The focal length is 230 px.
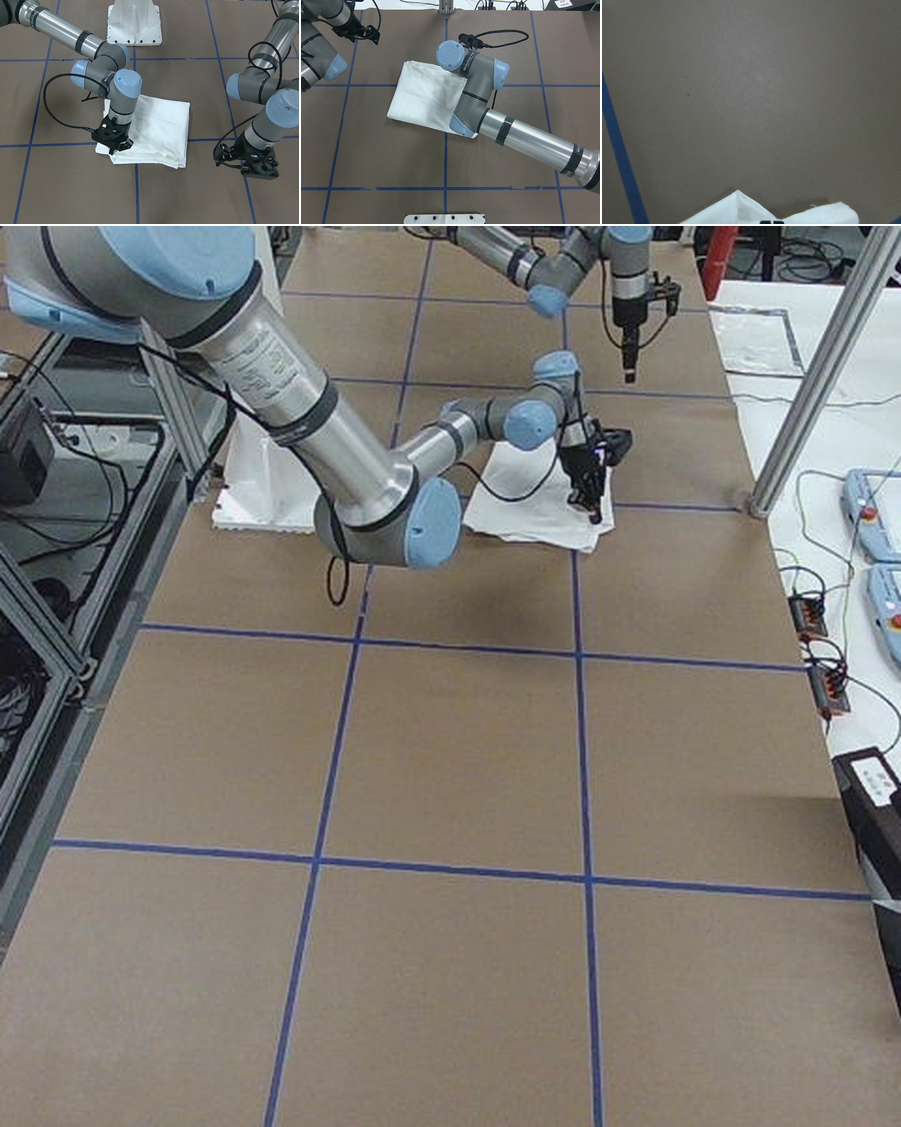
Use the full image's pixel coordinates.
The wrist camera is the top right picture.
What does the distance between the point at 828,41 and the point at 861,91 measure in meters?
0.070

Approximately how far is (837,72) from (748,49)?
0.327 ft

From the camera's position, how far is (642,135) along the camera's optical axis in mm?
206

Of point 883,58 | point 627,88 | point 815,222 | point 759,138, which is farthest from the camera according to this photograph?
point 883,58

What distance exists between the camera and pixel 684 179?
190 millimetres

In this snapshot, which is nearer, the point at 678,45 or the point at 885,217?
the point at 885,217

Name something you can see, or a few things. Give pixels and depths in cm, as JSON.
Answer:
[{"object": "cloth", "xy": [732, 216], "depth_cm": 17.4}]

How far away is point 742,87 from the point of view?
0.230 m

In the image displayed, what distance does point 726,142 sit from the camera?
0.205 metres

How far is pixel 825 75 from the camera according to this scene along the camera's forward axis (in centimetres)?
23.9

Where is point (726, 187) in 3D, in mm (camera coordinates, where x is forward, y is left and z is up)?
(187, 20, -62)

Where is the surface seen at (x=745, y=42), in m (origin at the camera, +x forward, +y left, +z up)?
(0.256, 0.006, 0.079)

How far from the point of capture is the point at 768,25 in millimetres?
267

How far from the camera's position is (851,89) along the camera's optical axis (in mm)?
231

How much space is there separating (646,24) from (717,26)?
0.082 m

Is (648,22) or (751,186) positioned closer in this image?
(751,186)

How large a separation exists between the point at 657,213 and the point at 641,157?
2.00 inches

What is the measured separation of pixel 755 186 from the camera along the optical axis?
18.8cm
